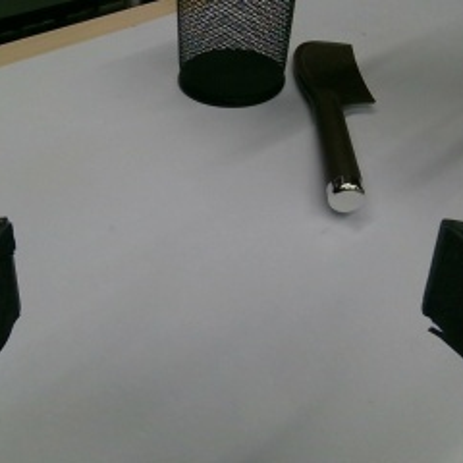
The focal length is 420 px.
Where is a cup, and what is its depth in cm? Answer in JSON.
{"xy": [234, 31], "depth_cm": 27.0}
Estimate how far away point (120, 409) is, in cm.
16.0
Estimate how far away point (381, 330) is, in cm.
18.1
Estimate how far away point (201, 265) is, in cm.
20.8
